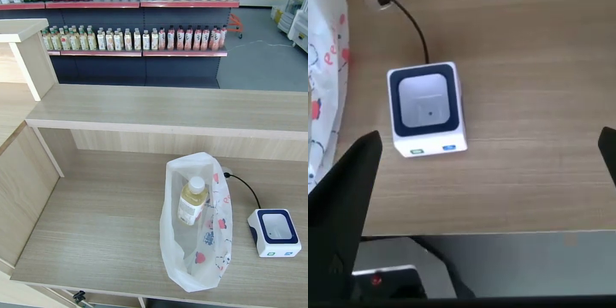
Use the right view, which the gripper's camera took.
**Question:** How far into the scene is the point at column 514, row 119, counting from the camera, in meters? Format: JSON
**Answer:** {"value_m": 0.414}

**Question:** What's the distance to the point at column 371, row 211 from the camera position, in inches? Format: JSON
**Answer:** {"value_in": 15.8}

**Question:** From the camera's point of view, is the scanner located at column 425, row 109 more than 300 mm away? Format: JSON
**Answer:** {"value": true}

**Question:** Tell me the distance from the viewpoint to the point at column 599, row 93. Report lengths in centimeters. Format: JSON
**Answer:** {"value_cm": 41.4}

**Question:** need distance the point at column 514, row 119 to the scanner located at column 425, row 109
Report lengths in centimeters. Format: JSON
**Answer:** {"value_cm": 13.5}

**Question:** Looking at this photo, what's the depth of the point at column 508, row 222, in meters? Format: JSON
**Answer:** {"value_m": 0.384}

